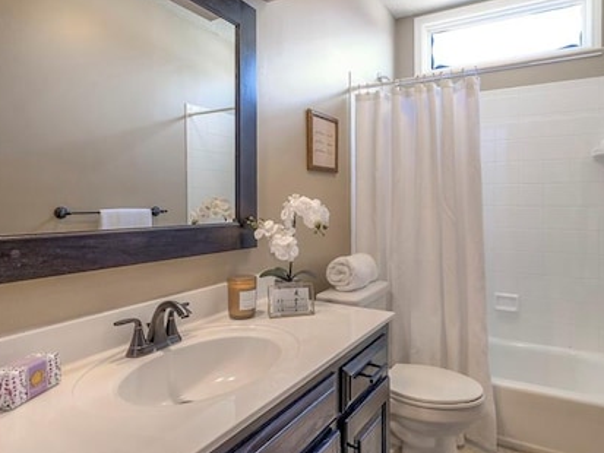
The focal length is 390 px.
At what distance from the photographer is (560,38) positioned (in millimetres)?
2347

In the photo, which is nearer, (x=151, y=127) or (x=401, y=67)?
(x=151, y=127)

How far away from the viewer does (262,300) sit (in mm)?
1546

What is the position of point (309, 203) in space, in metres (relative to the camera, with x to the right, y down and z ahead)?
(0.03, -0.08, 1.44)

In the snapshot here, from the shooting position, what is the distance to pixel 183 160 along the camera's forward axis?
1308 mm

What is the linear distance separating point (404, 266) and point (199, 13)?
1471 mm

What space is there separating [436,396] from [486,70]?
1.55 meters

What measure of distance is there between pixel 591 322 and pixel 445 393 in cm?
137

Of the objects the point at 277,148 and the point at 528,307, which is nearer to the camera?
the point at 277,148

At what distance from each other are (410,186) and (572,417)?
4.39 feet

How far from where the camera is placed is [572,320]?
2342mm

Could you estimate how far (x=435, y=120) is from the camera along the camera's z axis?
1952 millimetres

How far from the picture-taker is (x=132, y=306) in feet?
3.79

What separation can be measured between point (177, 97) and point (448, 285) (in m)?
1.49

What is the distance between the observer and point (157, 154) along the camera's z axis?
1.23 metres

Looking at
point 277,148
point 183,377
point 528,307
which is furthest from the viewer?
point 528,307

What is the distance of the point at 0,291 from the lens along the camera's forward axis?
924 mm

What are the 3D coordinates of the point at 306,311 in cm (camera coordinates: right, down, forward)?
(2, 30, 139)

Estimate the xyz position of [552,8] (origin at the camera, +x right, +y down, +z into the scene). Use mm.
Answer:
(1621, -1415, 2340)

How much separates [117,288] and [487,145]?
239 centimetres

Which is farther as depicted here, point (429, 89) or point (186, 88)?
point (429, 89)

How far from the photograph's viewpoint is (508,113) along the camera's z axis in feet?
8.17

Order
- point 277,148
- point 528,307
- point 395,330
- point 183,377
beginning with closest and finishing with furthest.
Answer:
point 183,377, point 277,148, point 395,330, point 528,307
